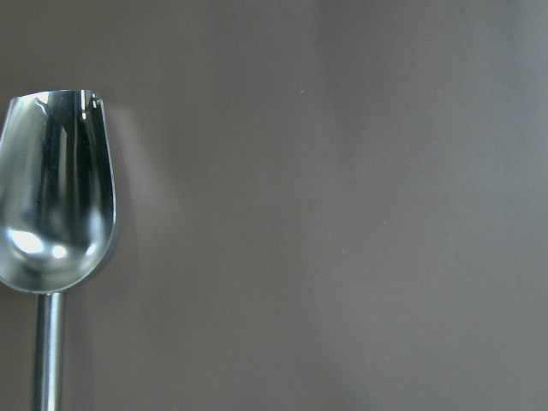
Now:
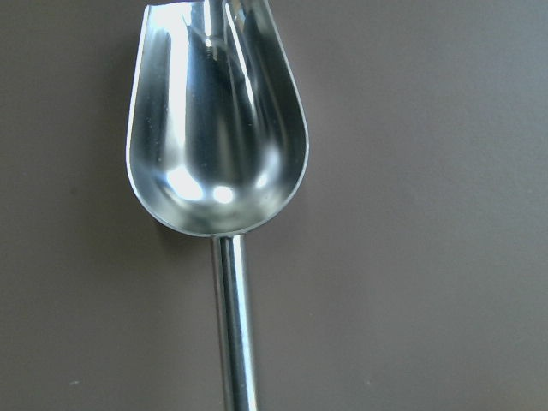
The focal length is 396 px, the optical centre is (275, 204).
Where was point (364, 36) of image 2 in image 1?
[195, 136]
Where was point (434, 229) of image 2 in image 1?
[237, 299]
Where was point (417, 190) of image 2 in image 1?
[226, 265]
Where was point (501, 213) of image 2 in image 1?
[291, 293]
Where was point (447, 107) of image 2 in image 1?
[256, 201]
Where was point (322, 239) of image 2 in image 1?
[148, 295]
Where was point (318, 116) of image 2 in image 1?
[153, 195]
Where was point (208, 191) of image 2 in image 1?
[53, 249]
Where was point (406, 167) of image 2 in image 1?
[219, 246]
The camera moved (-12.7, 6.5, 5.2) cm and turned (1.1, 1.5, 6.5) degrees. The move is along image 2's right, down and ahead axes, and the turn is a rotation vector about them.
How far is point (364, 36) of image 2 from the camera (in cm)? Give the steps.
Match in image 1: (195, 136)
Lens distortion: small
Corrected for the turn = (195, 136) rotated by (-1.1, -1.5, -6.5) degrees = (178, 154)
Shift in x = 178 - 364 = -186 px
Pixels from centre = 178 - 275 = -97 px
Depth = (focal length * move right - pixels from centre * move ahead) / shift = (396 * (-12.7) - (-97) * 5.2) / (-186) = (-5029.2 - (-504.4)) / (-186) = -4524.8 / (-186) = 24.3 cm
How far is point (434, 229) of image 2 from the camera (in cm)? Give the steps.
Match in image 1: (237, 299)
Lens distortion: small
Corrected for the turn = (237, 299) rotated by (-1.1, -1.5, -6.5) degrees = (238, 312)
Shift in x = 238 - 434 = -196 px
Pixels from centre = 238 - 275 = -37 px
Depth = (focal length * move right - pixels from centre * move ahead) / shift = (396 * (-12.7) - (-37) * 5.2) / (-196) = (-5029.2 - (-192.4)) / (-196) = -4836.8 / (-196) = 24.7 cm
